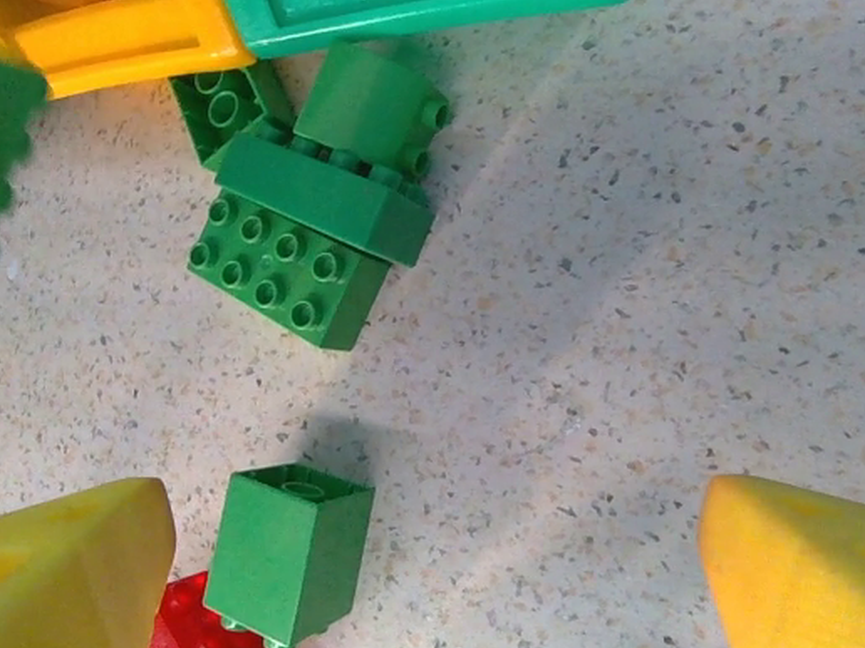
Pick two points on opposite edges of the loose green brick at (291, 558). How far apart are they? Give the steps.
Physical size ≈ 4.3 cm
Opposite edges: (217, 542), (359, 573)
Size in pixels = √((359 - 217)² + (573 - 542)²) = 145 px
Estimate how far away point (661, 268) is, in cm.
17.9
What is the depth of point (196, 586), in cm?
20.6
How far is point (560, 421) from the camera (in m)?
0.18
